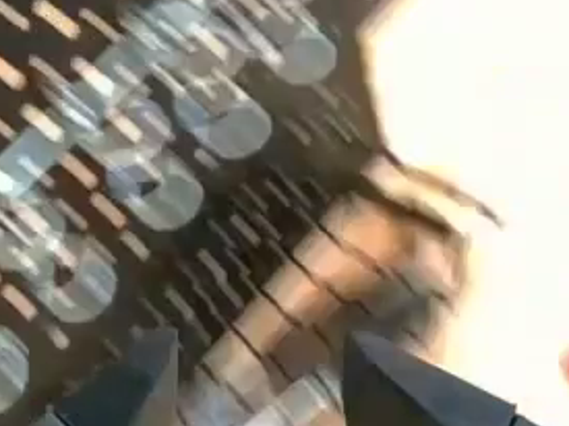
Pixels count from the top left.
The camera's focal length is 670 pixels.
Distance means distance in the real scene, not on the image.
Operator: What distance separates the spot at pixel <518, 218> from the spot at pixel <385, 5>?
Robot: That's roughly 0.227 metres.
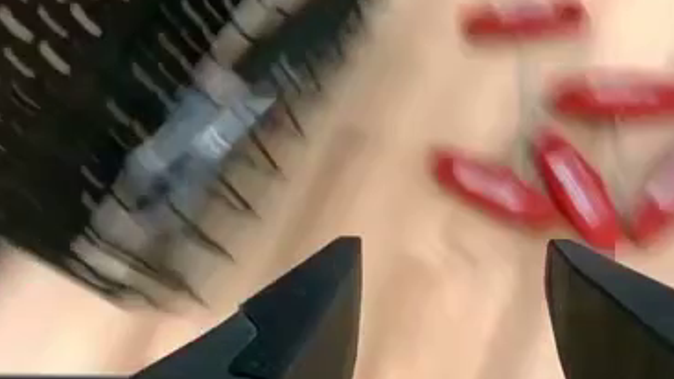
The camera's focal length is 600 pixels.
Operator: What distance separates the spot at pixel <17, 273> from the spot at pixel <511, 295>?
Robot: That's roughly 0.309 metres.
